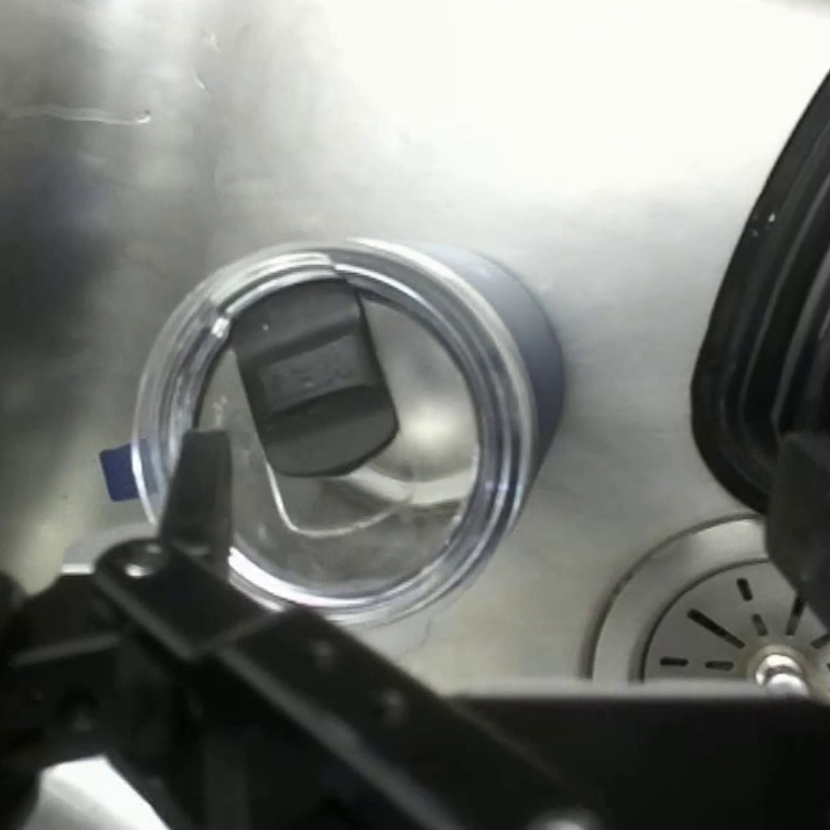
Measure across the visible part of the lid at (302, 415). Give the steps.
Real size ≈ 9.3 cm
Edge pixels: (144, 375), (527, 472)
Size in pixels = √((527 − 144)² + (472 − 375)²) = 395 px
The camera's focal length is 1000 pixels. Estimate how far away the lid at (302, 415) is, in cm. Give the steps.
Distance = focal length × real size ÷ size in pixels = 1000 × 9.3 ÷ 395 = 23.5 cm
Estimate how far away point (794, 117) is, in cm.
28.8
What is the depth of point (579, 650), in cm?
32.7
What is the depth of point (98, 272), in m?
0.365
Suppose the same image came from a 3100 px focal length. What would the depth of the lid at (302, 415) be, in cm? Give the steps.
Distance = focal length × real size ÷ size in pixels = 3100 × 9.3 ÷ 395 = 73.0 cm
